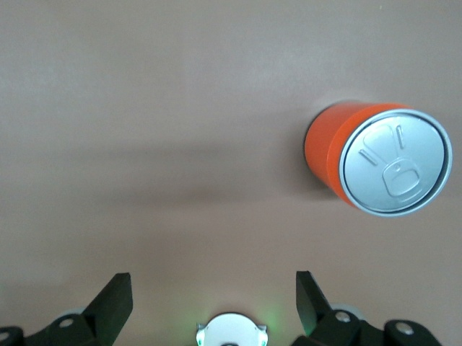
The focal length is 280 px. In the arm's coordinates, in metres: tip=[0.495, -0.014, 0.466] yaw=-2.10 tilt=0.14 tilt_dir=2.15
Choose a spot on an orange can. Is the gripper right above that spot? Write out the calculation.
Orange can: pixel (382, 155)
Going straight down, the gripper lands at: (238, 150)
Offset right in the picture ≈ 0.219 m
Offset up in the picture ≈ 0.025 m
Picture right, in the arm's axes = (cos(yaw), sin(yaw)) = (cos(-2.10), sin(-2.10)) = (-0.505, -0.863)
Picture up, in the arm's axes = (-sin(yaw), cos(yaw)) = (0.863, -0.505)
Move = offset right · picture right + offset up · picture up = 0.219 · (-0.505, -0.863) + 0.025 · (0.863, -0.505) = (-0.089, -0.202) m
New position = tip + move = (0.495, -0.014) + (-0.089, -0.202) = (0.406, -0.216) m
Length of the move = √((-0.089)² + (-0.202)²) = 0.221 m
Lined up (within 0.02 m)? 0.221 ≥ 0.02, so no
